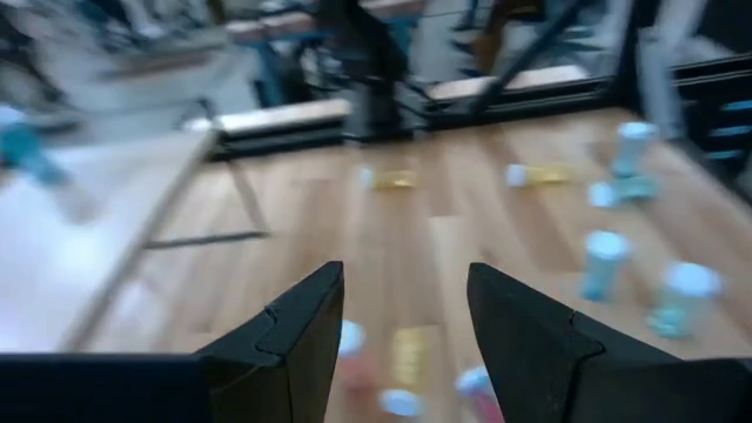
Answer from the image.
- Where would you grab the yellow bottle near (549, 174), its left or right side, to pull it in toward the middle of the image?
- left
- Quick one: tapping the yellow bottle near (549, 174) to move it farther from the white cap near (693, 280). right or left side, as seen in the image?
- right
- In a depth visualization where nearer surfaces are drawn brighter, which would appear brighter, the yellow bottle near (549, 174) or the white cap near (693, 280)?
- the white cap
